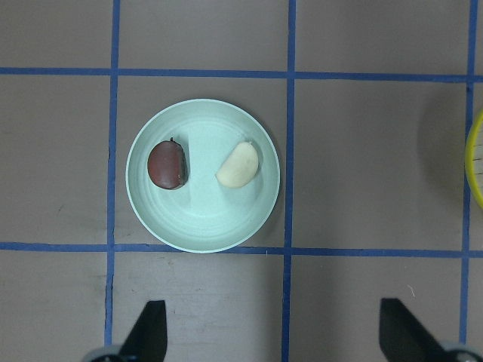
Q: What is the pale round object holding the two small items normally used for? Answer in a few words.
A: Serving or holding food
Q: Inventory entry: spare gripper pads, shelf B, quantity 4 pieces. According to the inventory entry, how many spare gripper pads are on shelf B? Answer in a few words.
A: 4 pieces
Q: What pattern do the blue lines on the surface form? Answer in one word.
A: Grid
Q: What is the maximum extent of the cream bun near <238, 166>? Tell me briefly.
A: Around 0.060 metres, longest side.
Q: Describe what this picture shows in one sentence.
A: A pale round plate holding one dark brown and one cream-coloured rounded item sits on a grey-brown surface crossed by blue lines, with part of a yellow curved object at the right edge and dark gripper tips at the bottom.
